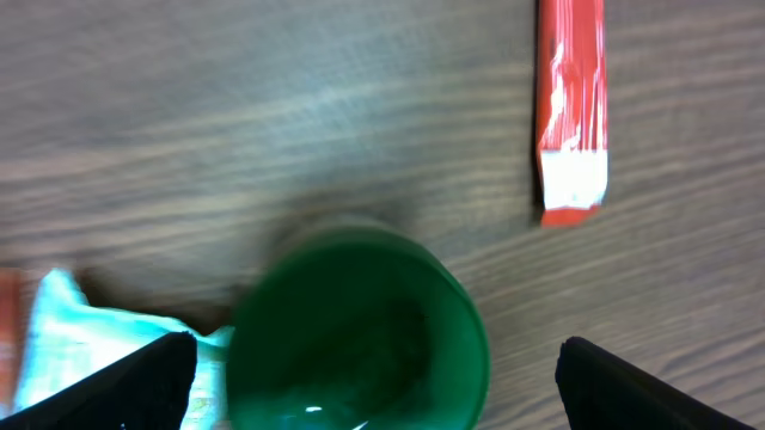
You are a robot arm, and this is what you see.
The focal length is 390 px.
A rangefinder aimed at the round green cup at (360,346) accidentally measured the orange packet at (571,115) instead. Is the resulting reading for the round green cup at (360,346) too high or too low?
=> too high
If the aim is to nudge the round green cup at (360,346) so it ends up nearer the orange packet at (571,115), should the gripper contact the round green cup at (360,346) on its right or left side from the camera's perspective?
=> left
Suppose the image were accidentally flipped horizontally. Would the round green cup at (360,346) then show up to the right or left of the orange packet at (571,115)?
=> right
